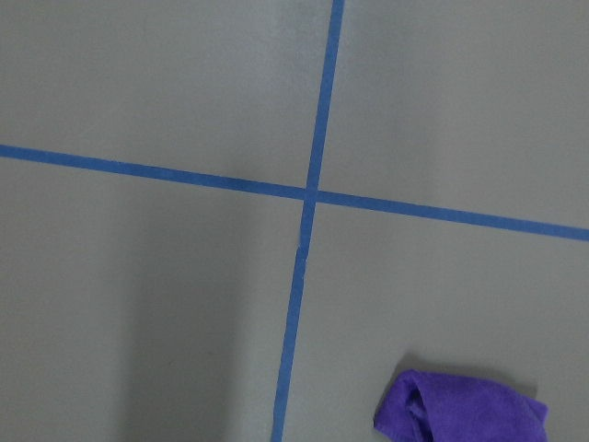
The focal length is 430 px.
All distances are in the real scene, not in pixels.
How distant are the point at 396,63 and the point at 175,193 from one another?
0.709ft

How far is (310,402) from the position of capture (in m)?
0.346

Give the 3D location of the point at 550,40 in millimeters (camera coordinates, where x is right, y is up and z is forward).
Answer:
(220, 155, 365)

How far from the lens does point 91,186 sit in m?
0.351

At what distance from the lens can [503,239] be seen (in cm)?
35.6

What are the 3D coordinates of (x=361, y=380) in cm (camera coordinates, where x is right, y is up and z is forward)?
(5.4, -13.2, 34.9)

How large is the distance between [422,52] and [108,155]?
0.279 meters

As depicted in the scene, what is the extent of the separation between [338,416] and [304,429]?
29mm

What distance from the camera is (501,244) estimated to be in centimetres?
35.6

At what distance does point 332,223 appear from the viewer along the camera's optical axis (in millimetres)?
354

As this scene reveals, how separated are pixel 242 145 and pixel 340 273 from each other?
0.440ft

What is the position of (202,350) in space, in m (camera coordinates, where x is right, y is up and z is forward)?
(-0.076, -0.106, 0.346)

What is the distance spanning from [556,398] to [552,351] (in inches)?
1.53

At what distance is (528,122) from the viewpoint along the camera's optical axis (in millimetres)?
362

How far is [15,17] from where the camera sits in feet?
1.176

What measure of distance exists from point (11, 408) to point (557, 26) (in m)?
0.556

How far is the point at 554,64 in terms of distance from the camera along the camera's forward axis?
364mm

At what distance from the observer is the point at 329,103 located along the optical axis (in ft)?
1.178
